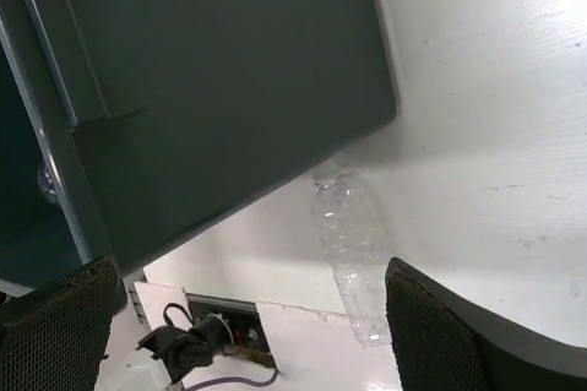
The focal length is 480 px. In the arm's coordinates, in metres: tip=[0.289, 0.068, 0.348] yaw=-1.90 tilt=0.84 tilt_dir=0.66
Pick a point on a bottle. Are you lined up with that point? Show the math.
Bottle: at (346, 216)
Going straight down, the gripper lands at: (562, 92)
Gap right in the image ≈ -0.169 m
Gap up in the image ≈ -0.156 m
Image right, in the arm's axes = (cos(yaw), sin(yaw)) = (cos(-1.90), sin(-1.90)) = (-0.323, -0.946)
Image up, in the arm's axes = (-sin(yaw), cos(yaw)) = (0.946, -0.323)
Move = gap right × image right + gap up × image up = -0.169 × (-0.323, -0.946) + (-0.156) × (0.946, -0.323) = (-0.093, 0.210) m
Goal = tip + move = (0.289, 0.068) + (-0.093, 0.210) = (0.196, 0.278) m
Distance to move = √((-0.093)² + 0.210²) = 0.230 m
Lined up (within 0.02 m)? 0.230 ≥ 0.02, so no
